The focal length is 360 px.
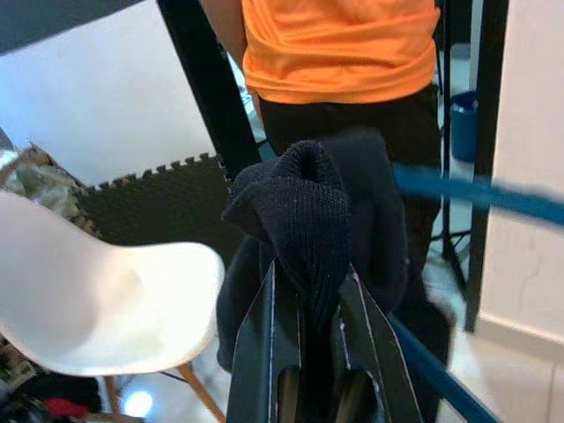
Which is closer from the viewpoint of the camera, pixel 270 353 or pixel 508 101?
pixel 270 353

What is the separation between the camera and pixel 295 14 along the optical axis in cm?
58.6

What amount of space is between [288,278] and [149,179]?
3.748 ft

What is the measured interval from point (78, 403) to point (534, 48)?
3.790ft

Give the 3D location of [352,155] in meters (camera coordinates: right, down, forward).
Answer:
(0.022, -0.016, 0.111)

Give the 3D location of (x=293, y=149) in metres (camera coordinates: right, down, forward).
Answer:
(0.003, -0.015, 0.090)

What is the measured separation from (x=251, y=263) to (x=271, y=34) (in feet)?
1.95

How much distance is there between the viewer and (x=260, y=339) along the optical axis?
0.07 metres

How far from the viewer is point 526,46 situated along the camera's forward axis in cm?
59.3

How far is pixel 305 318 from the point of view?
0.239 ft

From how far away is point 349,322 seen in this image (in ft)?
0.23

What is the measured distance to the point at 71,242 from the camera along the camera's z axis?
0.87 metres

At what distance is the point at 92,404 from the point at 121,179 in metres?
0.65

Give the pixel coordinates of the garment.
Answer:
(303, 220)

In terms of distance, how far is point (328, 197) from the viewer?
76 mm

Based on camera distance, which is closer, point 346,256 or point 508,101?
point 346,256

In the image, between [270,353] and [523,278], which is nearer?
[270,353]

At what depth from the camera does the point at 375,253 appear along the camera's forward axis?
110 millimetres
